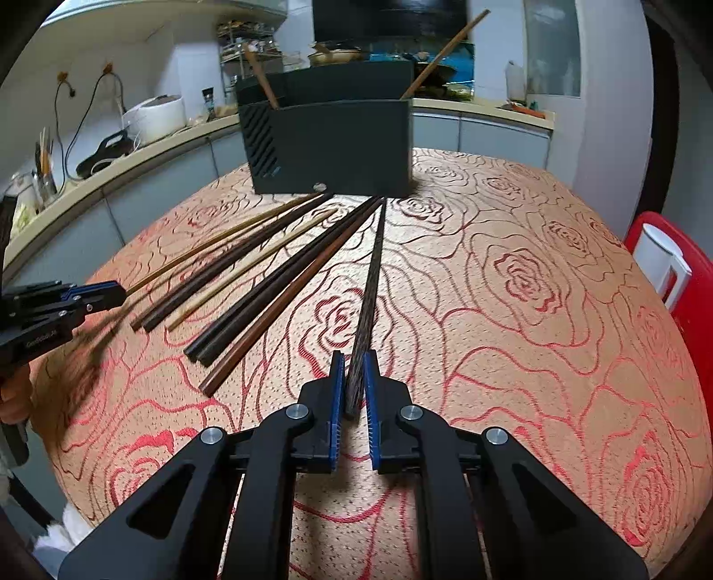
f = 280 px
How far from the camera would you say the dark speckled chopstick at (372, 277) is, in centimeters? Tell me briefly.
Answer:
Approximately 19.0cm.
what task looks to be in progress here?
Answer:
Chopsticks seem to be getting picked up from the table and sorted into a dark holder.
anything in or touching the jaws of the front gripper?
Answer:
a dark chopstick between the jaws
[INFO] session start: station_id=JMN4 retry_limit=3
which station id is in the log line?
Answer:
JMN4
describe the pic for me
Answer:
A round table with a rose-patterned cloth has loose chopsticks and a dark holder on it, with two grippers in view and a kitchen counter behind.
